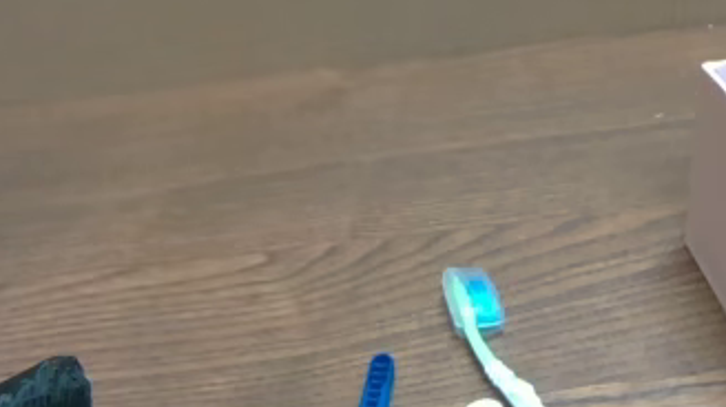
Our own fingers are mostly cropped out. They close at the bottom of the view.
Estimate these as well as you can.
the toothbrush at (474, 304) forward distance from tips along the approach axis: 19.3 cm
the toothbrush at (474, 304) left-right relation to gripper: right
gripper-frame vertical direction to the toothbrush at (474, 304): down
